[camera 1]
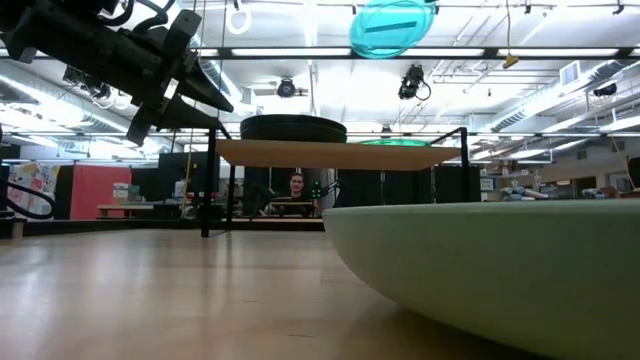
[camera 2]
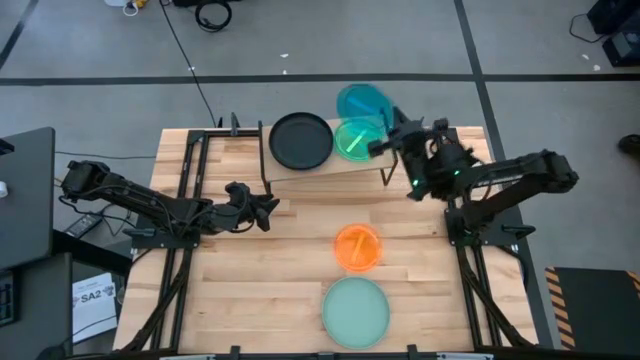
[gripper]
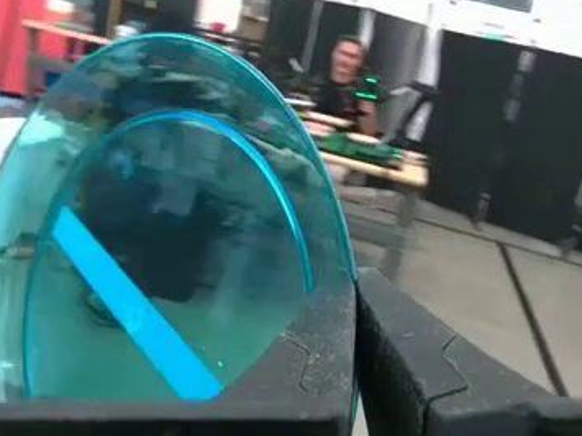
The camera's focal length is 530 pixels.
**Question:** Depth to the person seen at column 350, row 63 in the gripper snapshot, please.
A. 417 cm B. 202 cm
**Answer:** A. 417 cm

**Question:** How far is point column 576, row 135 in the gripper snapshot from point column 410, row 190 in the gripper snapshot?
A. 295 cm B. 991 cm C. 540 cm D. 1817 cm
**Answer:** A. 295 cm

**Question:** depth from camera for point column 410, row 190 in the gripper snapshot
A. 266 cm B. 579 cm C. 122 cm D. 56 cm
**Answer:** A. 266 cm

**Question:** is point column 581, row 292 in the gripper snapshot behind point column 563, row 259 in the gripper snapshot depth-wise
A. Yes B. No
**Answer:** B. No

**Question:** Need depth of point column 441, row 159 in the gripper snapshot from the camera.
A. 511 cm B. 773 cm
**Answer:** A. 511 cm

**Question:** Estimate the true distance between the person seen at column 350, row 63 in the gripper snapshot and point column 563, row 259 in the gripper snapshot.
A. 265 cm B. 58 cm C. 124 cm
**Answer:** A. 265 cm

